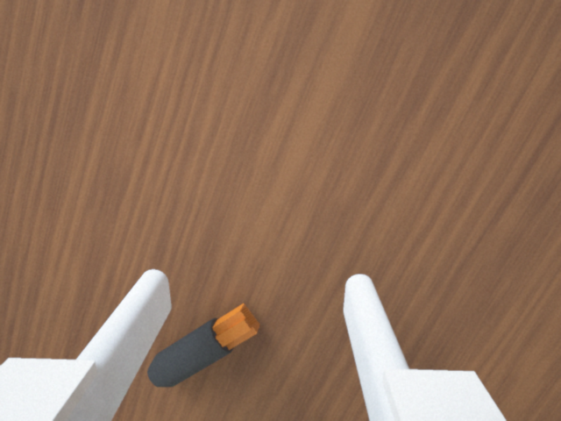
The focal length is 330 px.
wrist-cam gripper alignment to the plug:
Left: 2.4 centimetres, down: 3.2 centimetres
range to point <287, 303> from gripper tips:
2.9 centimetres
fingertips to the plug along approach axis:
0.8 centimetres
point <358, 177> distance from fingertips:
5.7 centimetres
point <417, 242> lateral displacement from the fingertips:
Right: 6.0 centimetres
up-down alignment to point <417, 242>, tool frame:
Up: 1.1 centimetres
